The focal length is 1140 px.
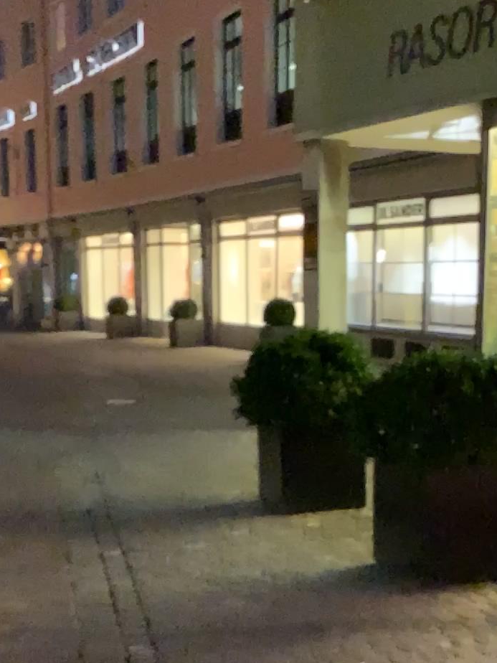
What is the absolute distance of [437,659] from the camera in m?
3.73

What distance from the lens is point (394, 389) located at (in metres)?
4.67

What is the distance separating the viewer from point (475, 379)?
15.0 feet

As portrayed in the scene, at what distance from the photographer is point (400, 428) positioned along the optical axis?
4674 mm

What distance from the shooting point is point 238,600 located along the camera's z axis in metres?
4.52
